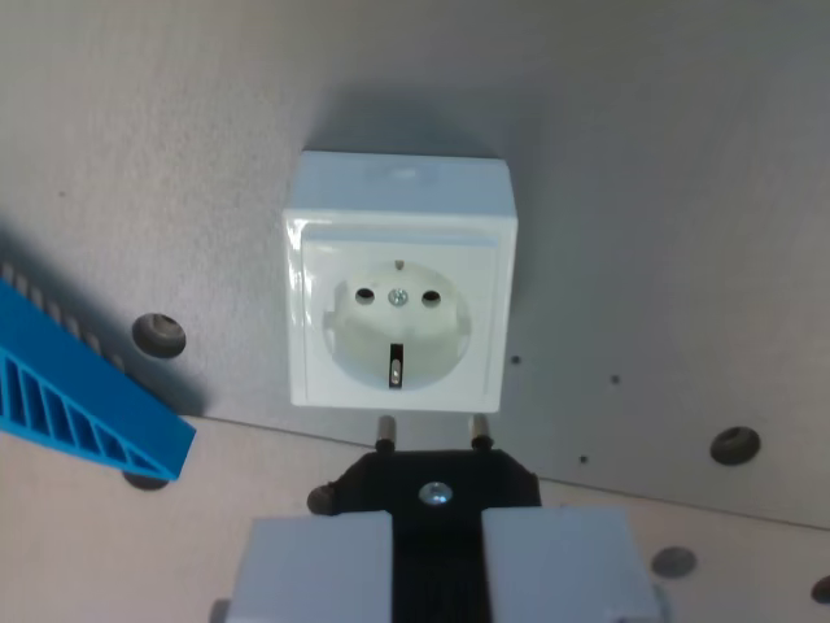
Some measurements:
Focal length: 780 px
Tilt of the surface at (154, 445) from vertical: 2 degrees
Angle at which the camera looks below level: 62 degrees
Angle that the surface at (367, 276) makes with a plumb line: 41 degrees
